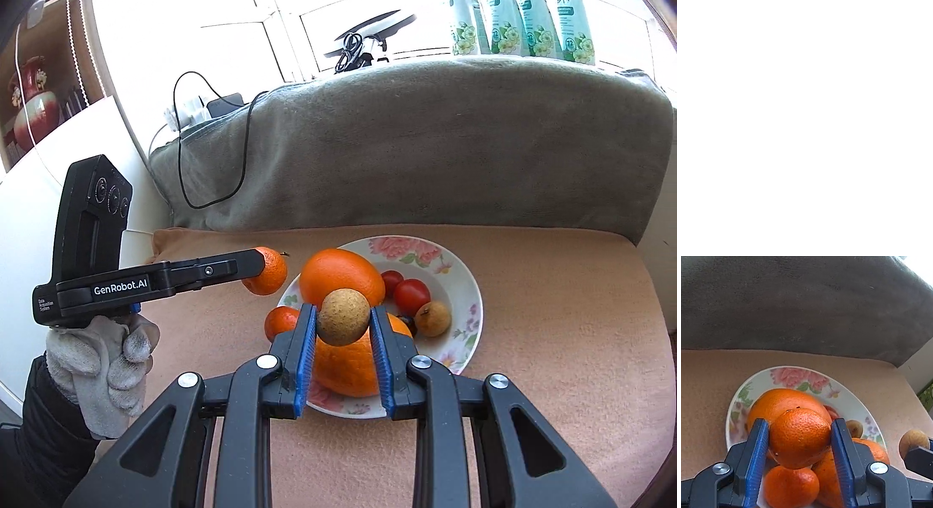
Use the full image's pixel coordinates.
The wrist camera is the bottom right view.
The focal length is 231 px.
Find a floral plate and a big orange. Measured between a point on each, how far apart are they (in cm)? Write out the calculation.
Floral plate: at (805, 379), depth ≈ 26.5 cm
Big orange: at (778, 404), depth ≈ 17.3 cm
Offset in the image plane ≈ 2.6 cm
Depth offset = 26.5 - 17.3 = 9.2 cm
Total distance = sqrt(offset in the image plane^2 + depth offset^2) = sqrt(2.6^2 + 9.2^2) = 9.6 cm
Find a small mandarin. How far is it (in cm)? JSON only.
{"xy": [791, 488], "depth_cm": 13.8}
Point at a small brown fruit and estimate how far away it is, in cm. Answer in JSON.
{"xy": [912, 439], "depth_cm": 14.7}
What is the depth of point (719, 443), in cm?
18.7
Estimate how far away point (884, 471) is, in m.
0.075
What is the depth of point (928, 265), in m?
1.277
